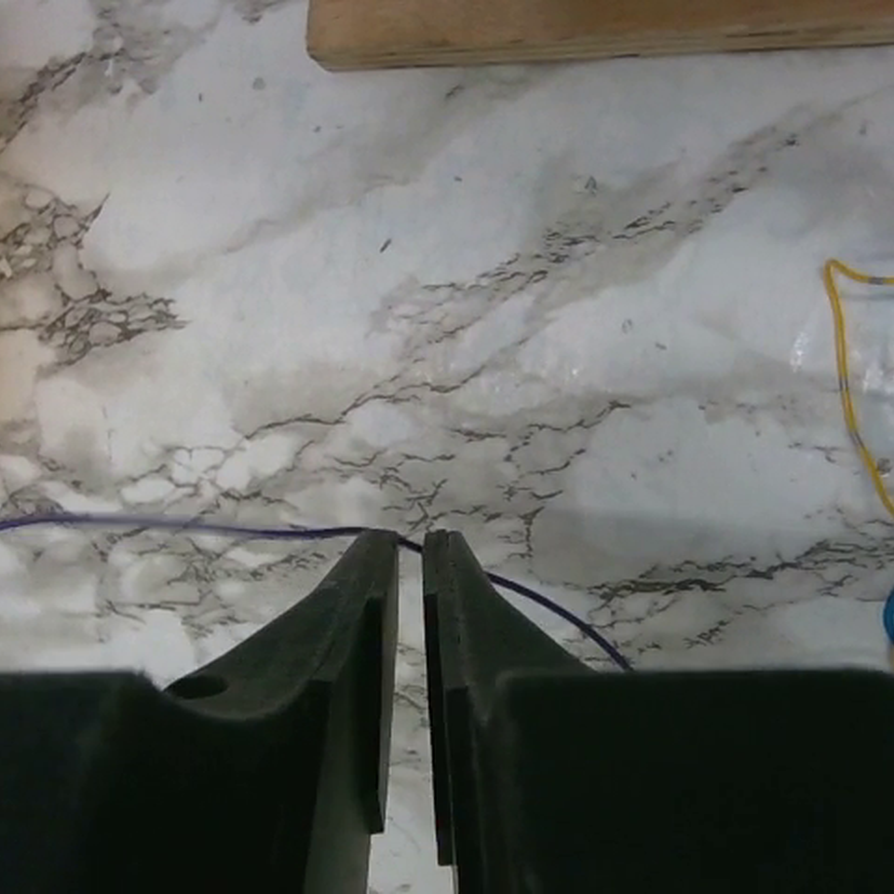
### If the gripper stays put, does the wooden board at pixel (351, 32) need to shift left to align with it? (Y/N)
N

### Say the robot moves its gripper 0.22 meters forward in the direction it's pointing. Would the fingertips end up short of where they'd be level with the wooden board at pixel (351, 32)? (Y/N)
N

